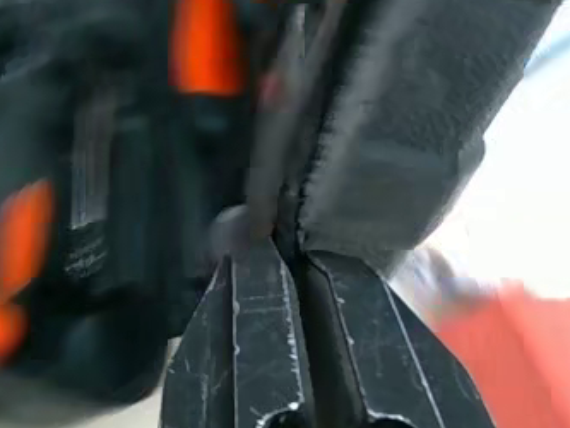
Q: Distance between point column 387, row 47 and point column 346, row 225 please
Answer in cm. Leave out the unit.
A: 2.5
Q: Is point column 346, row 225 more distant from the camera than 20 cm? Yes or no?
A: No.
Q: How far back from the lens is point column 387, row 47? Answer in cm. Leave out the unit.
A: 8.5
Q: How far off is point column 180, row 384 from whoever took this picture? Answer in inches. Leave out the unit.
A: 2.7
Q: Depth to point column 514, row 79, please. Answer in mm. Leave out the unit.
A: 97
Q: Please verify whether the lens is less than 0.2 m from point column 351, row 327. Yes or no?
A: Yes.
